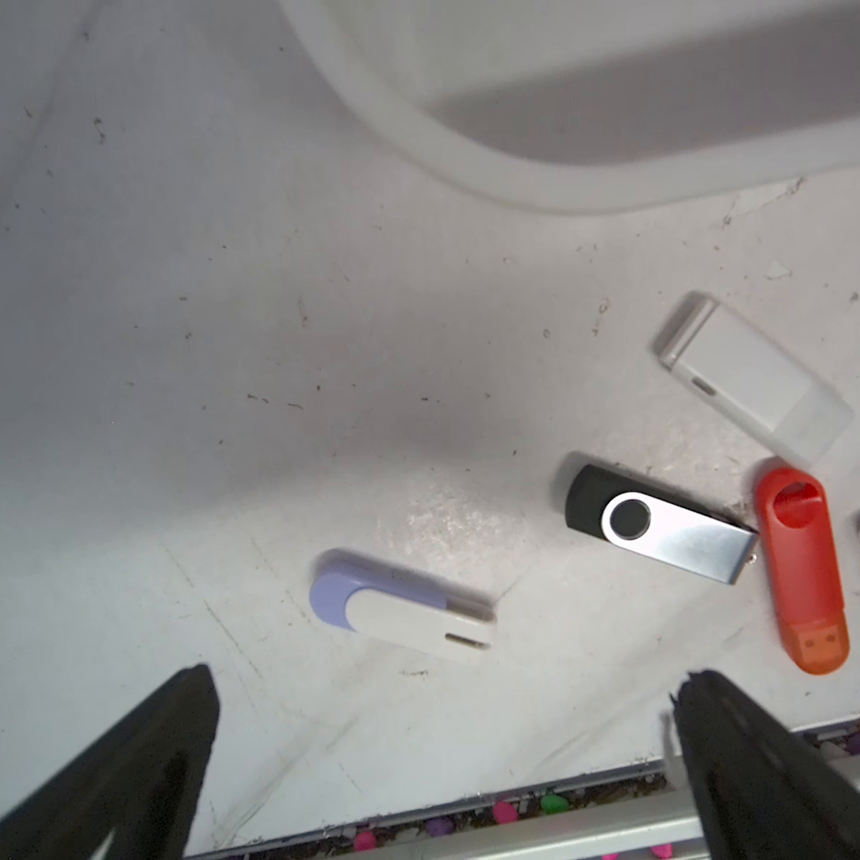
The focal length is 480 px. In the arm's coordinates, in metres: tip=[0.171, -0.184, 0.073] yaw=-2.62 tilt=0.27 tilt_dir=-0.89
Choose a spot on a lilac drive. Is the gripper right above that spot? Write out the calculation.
Lilac drive: pixel (403, 615)
Going straight down, the gripper lands at: (464, 552)
Offset right in the picture ≈ -0.019 m
Offset up in the picture ≈ -0.019 m
Picture right, in the arm's axes = (cos(yaw), sin(yaw)) = (cos(-2.62), sin(-2.62)) = (-0.867, -0.498)
Picture up, in the arm's axes = (-sin(yaw), cos(yaw)) = (0.498, -0.867)
Move = offset right × picture right + offset up × picture up = -0.019 × (-0.867, -0.498) + (-0.019) × (0.498, -0.867) = (0.007, 0.026) m
Target = tip + move = (0.171, -0.184) + (0.007, 0.026) = (0.178, -0.158) m
Distance to move = √(0.007² + 0.026²) = 0.027 m
Lined up (within 0.02 m)? 0.027 ≥ 0.02, so no
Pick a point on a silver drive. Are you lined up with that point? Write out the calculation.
Silver drive: pixel (658, 533)
Going straight down, the gripper lands at: (464, 552)
Offset right in the picture ≈ 0.057 m
Offset up in the picture ≈ 0.011 m
Picture right, in the arm's axes = (cos(yaw), sin(yaw)) = (cos(-2.62), sin(-2.62)) = (-0.867, -0.498)
Picture up, in the arm's axes = (-sin(yaw), cos(yaw)) = (0.498, -0.867)
Move = offset right × picture right + offset up × picture up = 0.057 × (-0.867, -0.498) + 0.011 × (0.498, -0.867) = (-0.044, -0.038) m
Target = tip + move = (0.171, -0.184) + (-0.044, -0.038) = (0.127, -0.222) m
Distance to move = √((-0.044)² + (-0.038)²) = 0.058 m
Lined up (within 0.02 m)? 0.058 ≥ 0.02, so no
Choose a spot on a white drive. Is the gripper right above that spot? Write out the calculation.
White drive: pixel (751, 380)
Going straight down, the gripper lands at: (464, 552)
Offset right in the picture ≈ 0.079 m
Offset up in the picture ≈ 0.053 m
Picture right, in the arm's axes = (cos(yaw), sin(yaw)) = (cos(-2.62), sin(-2.62)) = (-0.867, -0.498)
Picture up, in the arm's axes = (-sin(yaw), cos(yaw)) = (0.498, -0.867)
Move = offset right × picture right + offset up × picture up = 0.079 × (-0.867, -0.498) + 0.053 × (0.498, -0.867) = (-0.042, -0.085) m
Target = tip + move = (0.171, -0.184) + (-0.042, -0.085) = (0.129, -0.269) m
Distance to move = √((-0.042)² + (-0.085)²) = 0.095 m
Lined up (within 0.02 m)? 0.095 ≥ 0.02, so no
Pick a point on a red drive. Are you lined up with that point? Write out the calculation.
Red drive: pixel (800, 569)
Going straight down, the gripper lands at: (464, 552)
Offset right in the picture ≈ 0.100 m
Offset up in the picture ≈ 0.000 m
Picture right, in the arm's axes = (cos(yaw), sin(yaw)) = (cos(-2.62), sin(-2.62)) = (-0.867, -0.498)
Picture up, in the arm's axes = (-sin(yaw), cos(yaw)) = (0.498, -0.867)
Move = offset right × picture right + offset up × picture up = 0.100 × (-0.867, -0.498) + 0.000 × (0.498, -0.867) = (-0.087, -0.050) m
Target = tip + move = (0.171, -0.184) + (-0.087, -0.050) = (0.084, -0.234) m
Distance to move = √((-0.087)² + (-0.050)²) = 0.100 m
Lined up (within 0.02 m)? 0.100 ≥ 0.02, so no
